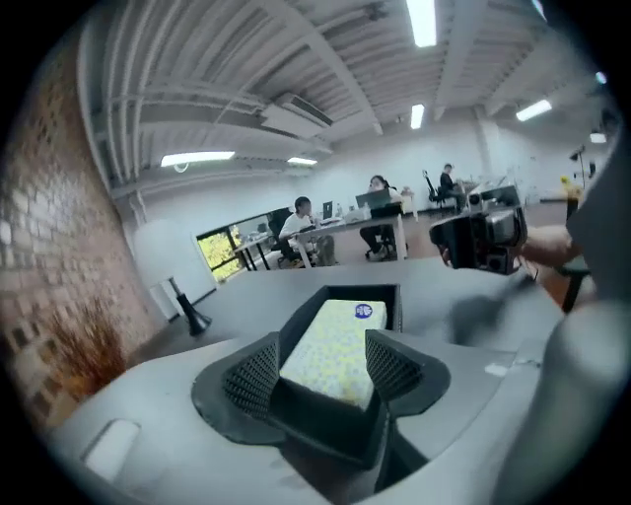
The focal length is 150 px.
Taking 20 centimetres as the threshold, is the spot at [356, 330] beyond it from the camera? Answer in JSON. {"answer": false}
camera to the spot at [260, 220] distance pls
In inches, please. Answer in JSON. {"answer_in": 163.0}
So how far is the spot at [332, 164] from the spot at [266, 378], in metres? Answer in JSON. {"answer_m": 5.180}
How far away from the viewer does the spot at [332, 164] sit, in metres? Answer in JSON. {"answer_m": 4.303}
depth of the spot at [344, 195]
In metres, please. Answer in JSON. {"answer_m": 4.496}
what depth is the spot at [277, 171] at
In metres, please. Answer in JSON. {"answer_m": 4.013}
